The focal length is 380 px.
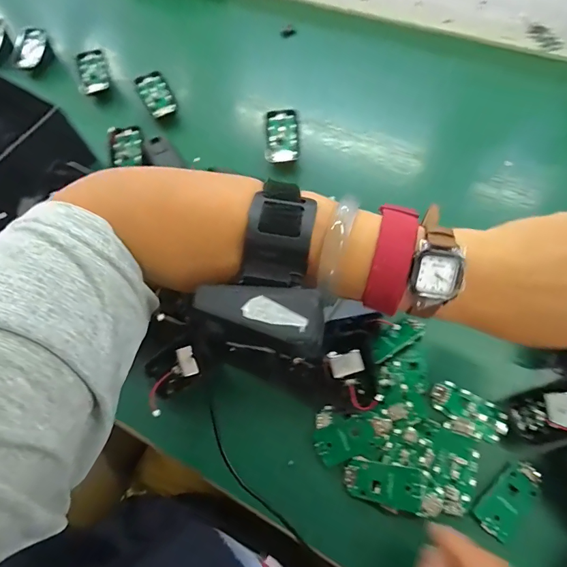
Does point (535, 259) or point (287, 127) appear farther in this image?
point (287, 127)

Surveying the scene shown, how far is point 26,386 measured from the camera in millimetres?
151

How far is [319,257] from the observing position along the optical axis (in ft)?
0.667

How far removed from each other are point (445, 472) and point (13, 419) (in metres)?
0.317

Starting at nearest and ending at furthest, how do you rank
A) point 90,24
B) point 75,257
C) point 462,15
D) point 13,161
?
point 75,257 < point 13,161 < point 462,15 < point 90,24

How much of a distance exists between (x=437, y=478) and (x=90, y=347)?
297 mm

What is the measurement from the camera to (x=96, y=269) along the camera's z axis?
0.187 metres

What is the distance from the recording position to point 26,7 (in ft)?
3.721

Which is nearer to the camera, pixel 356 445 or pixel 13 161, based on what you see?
pixel 356 445

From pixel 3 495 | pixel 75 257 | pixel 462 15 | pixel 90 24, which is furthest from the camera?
pixel 90 24

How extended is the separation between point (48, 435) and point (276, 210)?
145 mm

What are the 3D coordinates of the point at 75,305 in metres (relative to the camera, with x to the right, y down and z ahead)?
(-0.096, 0.010, 0.176)

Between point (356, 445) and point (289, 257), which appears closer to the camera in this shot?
point (289, 257)

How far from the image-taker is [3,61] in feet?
2.111

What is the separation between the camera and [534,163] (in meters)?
0.624

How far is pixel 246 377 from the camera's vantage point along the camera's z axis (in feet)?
1.185

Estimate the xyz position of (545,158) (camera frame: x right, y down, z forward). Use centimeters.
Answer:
(42.4, -20.2, 61.2)

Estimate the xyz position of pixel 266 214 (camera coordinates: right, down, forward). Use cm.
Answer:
(-0.9, -3.6, 19.7)

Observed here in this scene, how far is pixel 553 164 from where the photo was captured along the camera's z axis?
1.994ft

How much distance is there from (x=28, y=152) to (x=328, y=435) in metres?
0.450

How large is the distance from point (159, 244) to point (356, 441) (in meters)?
0.243

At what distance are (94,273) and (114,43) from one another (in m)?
1.514

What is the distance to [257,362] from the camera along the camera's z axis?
0.364 m
